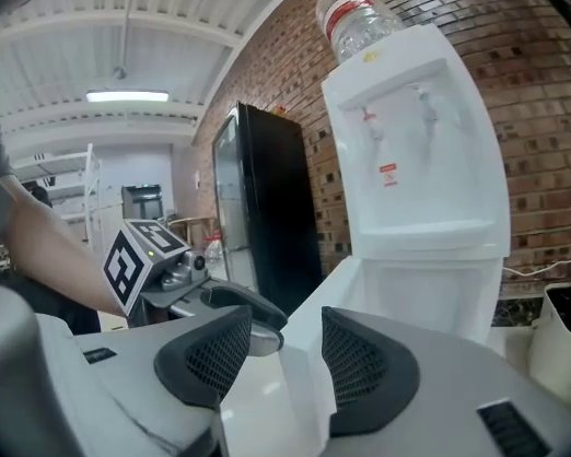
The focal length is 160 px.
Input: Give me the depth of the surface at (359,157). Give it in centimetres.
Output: 32.4
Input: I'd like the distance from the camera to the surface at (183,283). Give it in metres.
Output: 0.151
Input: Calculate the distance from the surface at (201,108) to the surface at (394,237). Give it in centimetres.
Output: 351.7
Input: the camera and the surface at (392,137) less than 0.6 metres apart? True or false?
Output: true
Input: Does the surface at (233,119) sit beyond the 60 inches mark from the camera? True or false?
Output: false
